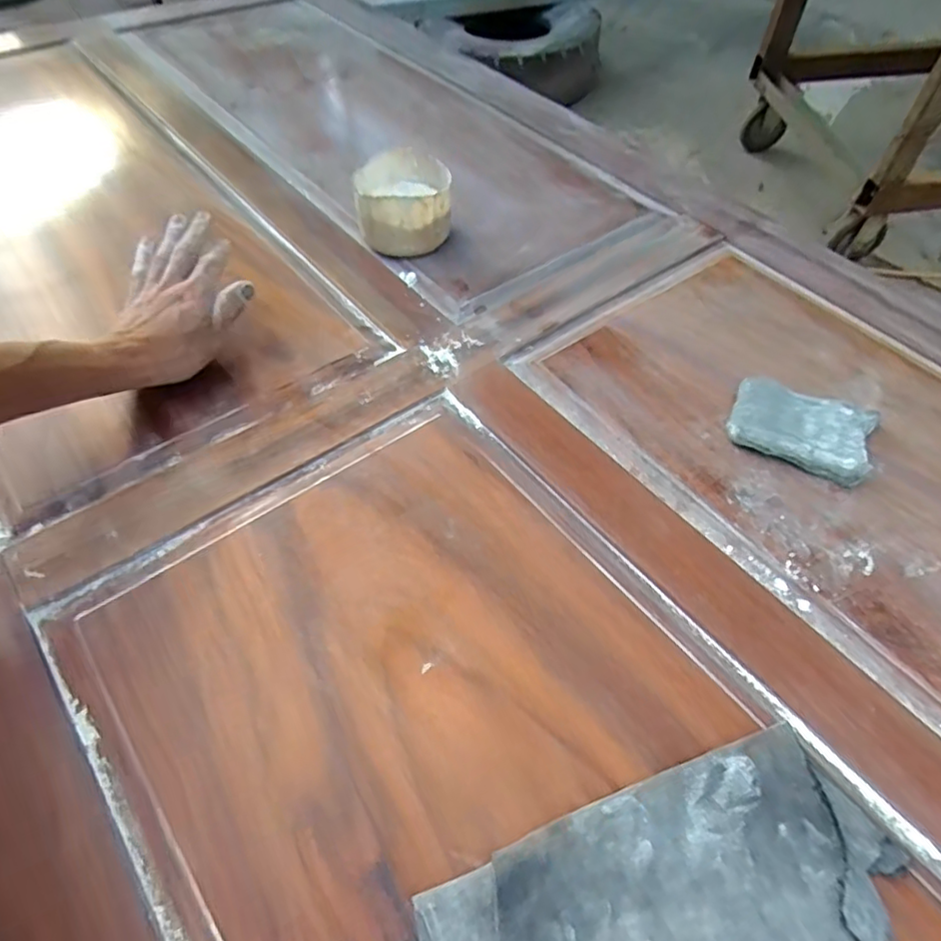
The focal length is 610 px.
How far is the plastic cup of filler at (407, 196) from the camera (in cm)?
64.5
